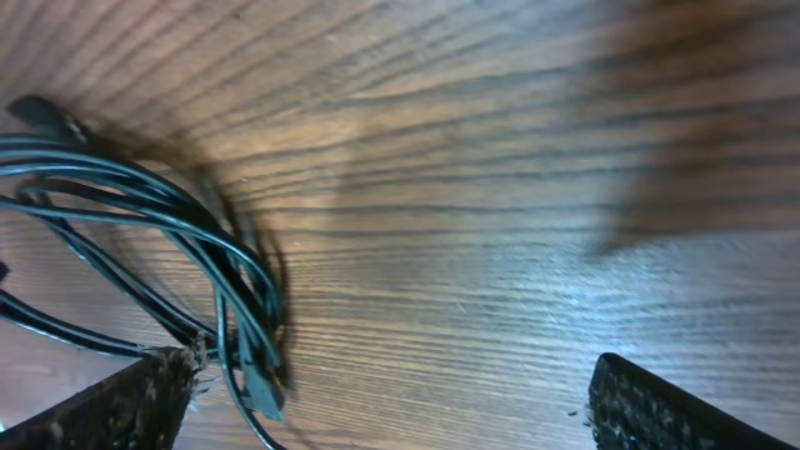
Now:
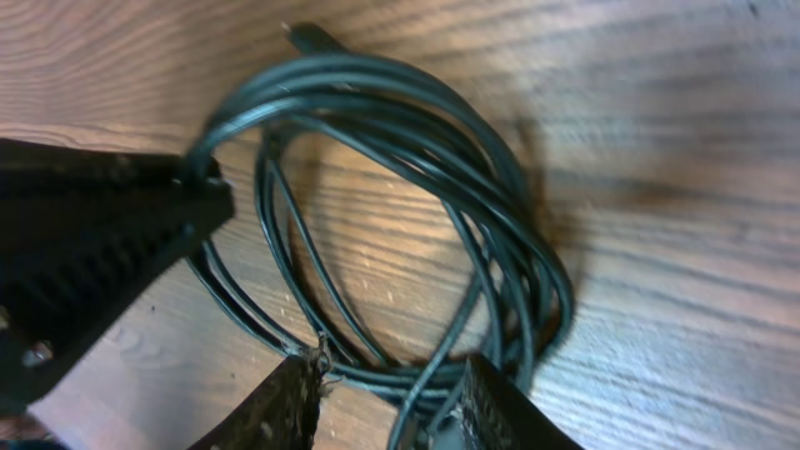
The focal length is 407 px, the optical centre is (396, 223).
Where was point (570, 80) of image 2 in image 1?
[185, 93]
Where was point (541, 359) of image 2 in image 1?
[282, 301]
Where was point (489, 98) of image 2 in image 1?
[155, 119]
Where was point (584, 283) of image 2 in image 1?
[275, 237]
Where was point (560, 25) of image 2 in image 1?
[158, 54]
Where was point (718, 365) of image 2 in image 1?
[367, 270]
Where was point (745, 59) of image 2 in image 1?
[255, 51]
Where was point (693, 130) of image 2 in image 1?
[260, 109]
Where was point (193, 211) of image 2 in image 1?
out of view
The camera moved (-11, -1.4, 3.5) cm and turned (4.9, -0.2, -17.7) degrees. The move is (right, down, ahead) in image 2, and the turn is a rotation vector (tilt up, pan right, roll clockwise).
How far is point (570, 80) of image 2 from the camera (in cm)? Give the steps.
Same point in image 1: (185, 93)
Lens distortion: small
Without the rotation = (185, 93) rotated by (-4.9, 0.2, 17.7) degrees = (236, 75)
Parallax in x = 236 - 570 = -334 px
Pixels from centre = 236 - 396 = -160 px
Depth = (focal length * move right - pixels from centre * move ahead) / parallax = (407 * (-11) - (-160) * 3.5) / (-334) = (-4477 - (-560)) / (-334) = -3917 / (-334) = 11.7 cm
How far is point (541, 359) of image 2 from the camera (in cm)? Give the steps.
Same point in image 1: (282, 301)
Lens distortion: small
Without the rotation = (282, 301) rotated by (-4.9, 0.2, 17.7) degrees = (258, 298)
Parallax in x = 258 - 541 = -283 px
Pixels from centre = 258 - 396 = -138 px
Depth = (focal length * move right - pixels from centre * move ahead) / parallax = (407 * (-11) - (-138) * 3.5) / (-283) = (-4477 - (-483)) / (-283) = -3994 / (-283) = 14.1 cm
